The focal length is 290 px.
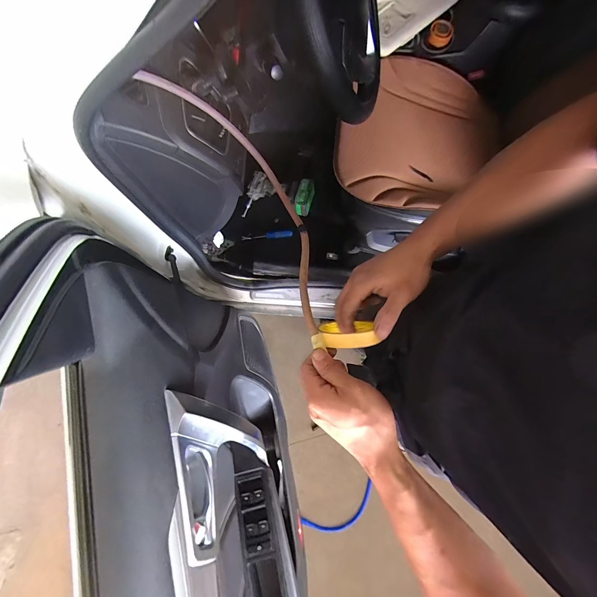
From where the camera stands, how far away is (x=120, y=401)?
12.87 inches

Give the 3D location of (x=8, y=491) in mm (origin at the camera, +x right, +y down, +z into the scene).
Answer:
(-1276, 848, 1268)

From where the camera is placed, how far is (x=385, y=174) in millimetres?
787

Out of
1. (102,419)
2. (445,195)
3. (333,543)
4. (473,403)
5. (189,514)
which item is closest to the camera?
(473,403)

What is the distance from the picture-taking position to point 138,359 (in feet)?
1.152

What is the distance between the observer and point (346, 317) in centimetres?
38.6

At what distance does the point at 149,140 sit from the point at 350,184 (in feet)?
1.626

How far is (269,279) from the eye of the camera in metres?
1.023

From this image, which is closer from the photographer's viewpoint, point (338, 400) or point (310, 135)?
point (338, 400)

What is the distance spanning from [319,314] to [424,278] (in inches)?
29.22

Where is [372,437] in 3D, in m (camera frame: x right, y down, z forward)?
(0.073, 0.137, 0.285)

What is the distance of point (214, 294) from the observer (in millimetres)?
1001

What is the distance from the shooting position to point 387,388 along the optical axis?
0.392 m

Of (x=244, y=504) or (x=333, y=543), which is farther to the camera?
(x=333, y=543)

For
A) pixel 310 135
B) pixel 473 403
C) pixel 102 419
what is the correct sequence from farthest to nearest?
pixel 310 135
pixel 102 419
pixel 473 403

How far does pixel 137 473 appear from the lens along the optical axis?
1.021ft

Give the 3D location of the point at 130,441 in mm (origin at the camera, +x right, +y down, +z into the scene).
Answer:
(-187, 158, 320)

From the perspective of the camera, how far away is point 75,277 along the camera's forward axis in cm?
31.2

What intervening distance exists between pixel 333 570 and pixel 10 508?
1.430 m

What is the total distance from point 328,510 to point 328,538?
0.120 metres

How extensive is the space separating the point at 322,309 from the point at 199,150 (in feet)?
2.393

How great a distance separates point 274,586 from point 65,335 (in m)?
0.588

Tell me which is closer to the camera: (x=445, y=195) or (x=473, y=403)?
(x=473, y=403)
